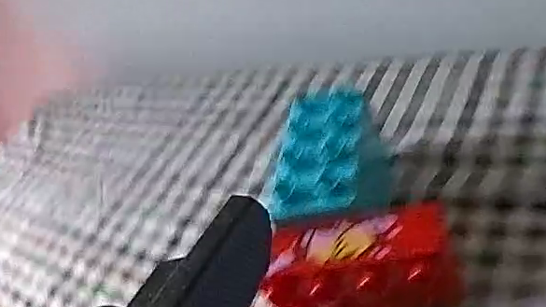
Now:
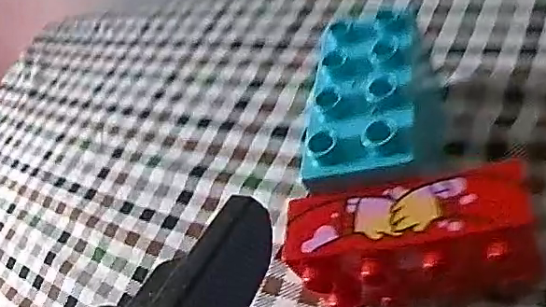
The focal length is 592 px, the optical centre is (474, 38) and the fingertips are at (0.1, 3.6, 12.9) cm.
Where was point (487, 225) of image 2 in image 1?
[408, 252]
